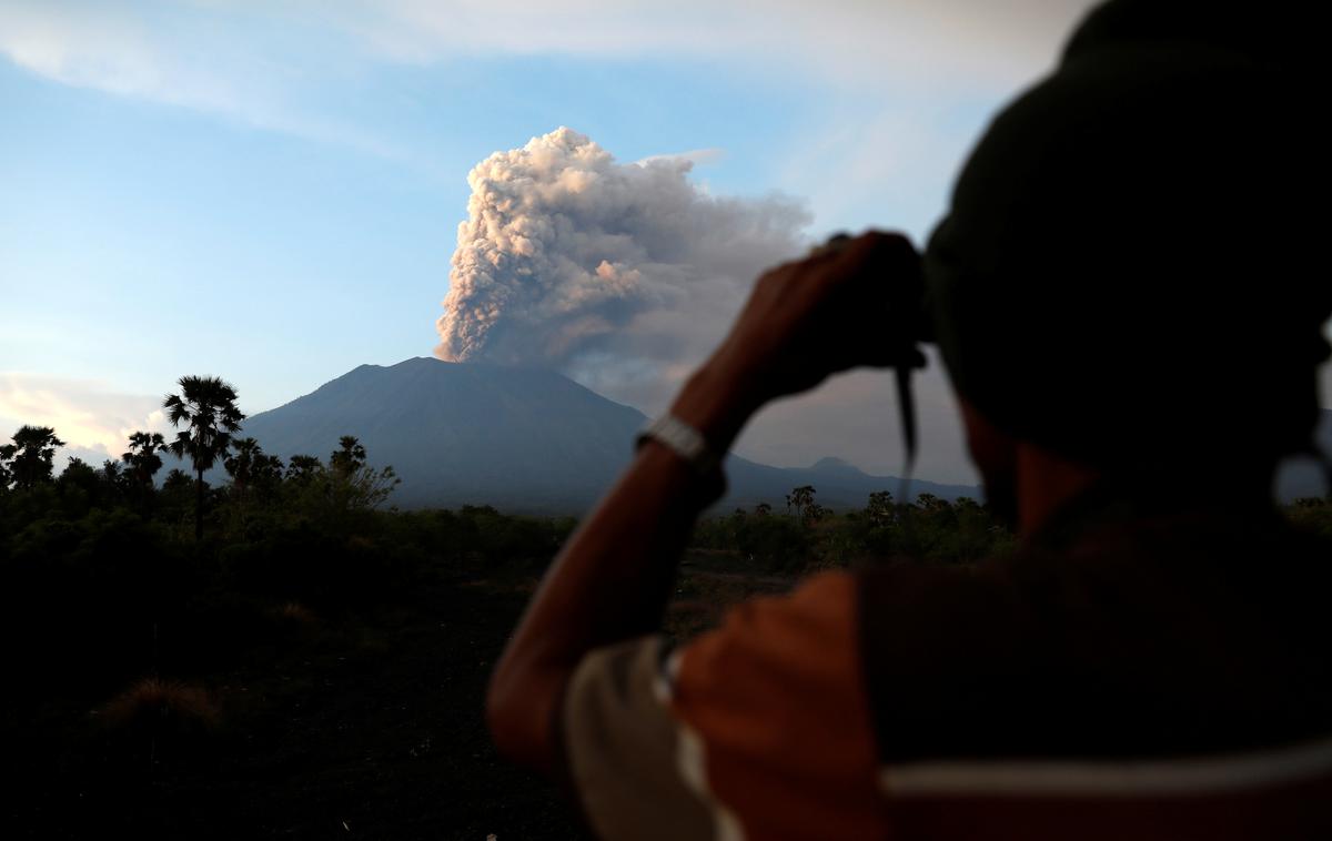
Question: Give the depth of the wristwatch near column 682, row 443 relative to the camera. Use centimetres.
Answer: About 69.9 centimetres.

